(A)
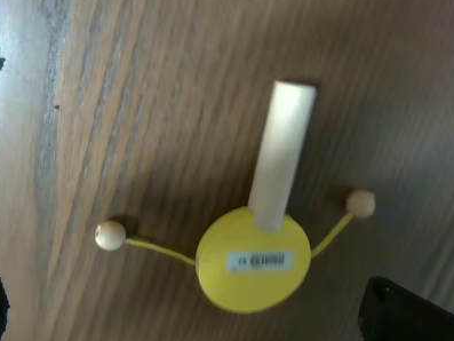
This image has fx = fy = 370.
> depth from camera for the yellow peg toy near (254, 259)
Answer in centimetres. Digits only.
16.0
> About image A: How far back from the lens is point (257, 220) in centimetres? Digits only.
15.4
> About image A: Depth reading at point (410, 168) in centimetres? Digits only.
18.3
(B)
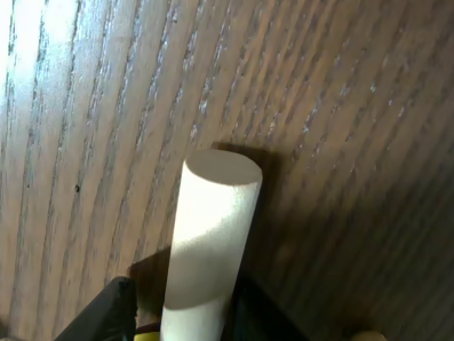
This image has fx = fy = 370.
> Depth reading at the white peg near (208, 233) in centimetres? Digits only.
7.1
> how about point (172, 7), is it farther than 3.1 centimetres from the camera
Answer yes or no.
Yes
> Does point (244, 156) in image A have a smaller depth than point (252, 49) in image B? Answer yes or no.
No
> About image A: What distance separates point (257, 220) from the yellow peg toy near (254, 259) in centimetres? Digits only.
1.9
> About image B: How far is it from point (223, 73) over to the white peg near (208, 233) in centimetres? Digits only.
3.2
